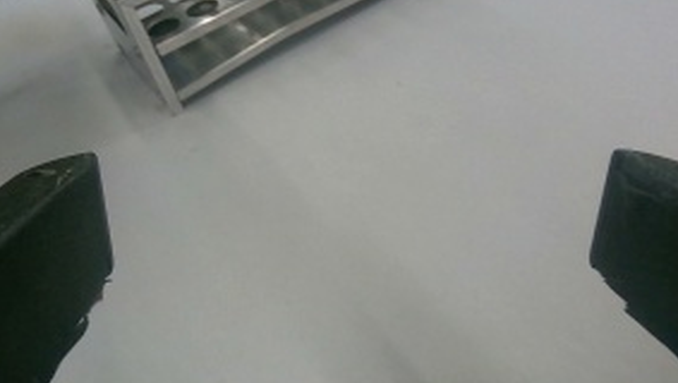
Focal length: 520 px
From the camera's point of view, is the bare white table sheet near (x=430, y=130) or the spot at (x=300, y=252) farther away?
bare white table sheet near (x=430, y=130)
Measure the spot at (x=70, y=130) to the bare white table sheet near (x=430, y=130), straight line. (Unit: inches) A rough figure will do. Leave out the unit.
8
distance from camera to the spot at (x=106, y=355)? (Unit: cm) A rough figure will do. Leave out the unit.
20
